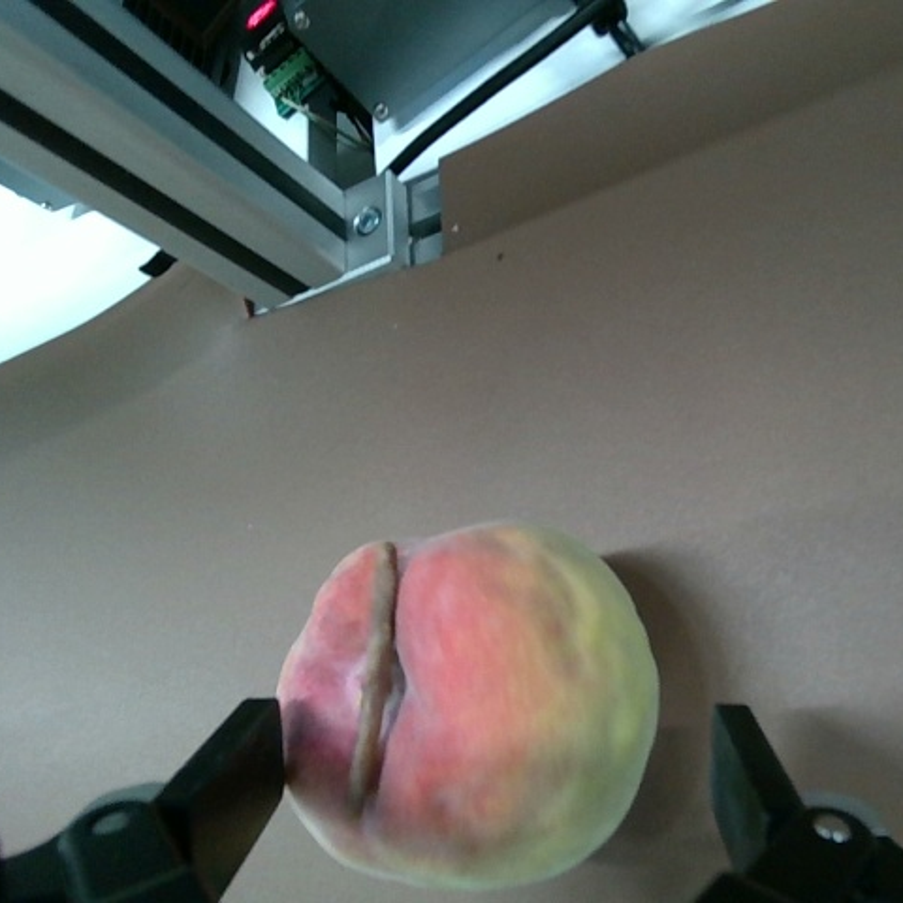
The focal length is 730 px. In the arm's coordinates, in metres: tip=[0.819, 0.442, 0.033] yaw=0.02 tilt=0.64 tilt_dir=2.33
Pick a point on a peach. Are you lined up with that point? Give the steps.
Peach: pixel (473, 734)
Spot straight below the gripper: (504, 719)
Error right in the image ≈ 0.011 m (measured parallel to the ground, though from here the point appears left of the landing spot)
Error up in the image ≈ -0.003 m
Image right, in the arm's axes = (cos(yaw), sin(yaw)) = (cos(0.02), sin(0.02)) = (1.000, 0.020)
Image up, in the arm's axes = (-sin(yaw), cos(yaw)) = (-0.020, 1.000)
Move = error right × image right + error up × image up = 0.011 × (1.000, 0.020) + (-0.003) × (-0.020, 1.000) = (0.011, -0.003) m
New position = tip + move = (0.819, 0.442) + (0.011, -0.003) = (0.830, 0.439) m
Distance to move = √(0.011² + (-0.003)²) = 0.011 m
Lined up (within 0.02 m)? 0.011 < 0.02, so yes
